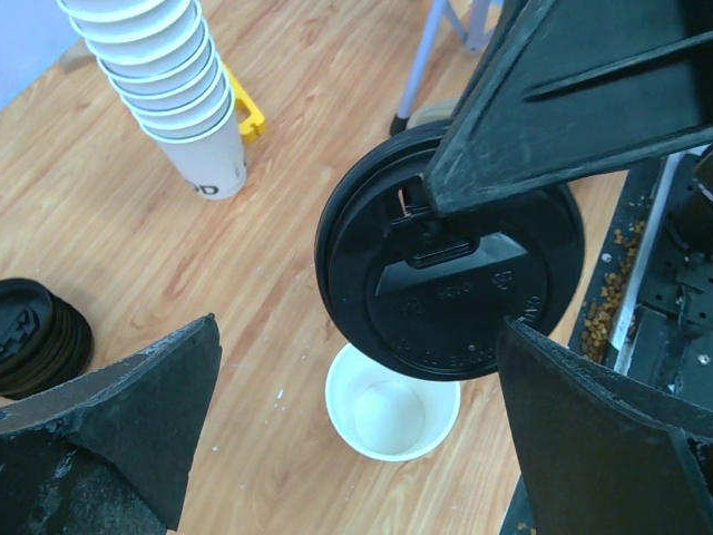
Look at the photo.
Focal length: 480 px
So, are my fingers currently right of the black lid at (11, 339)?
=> Yes
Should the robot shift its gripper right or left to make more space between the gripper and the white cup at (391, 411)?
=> Left
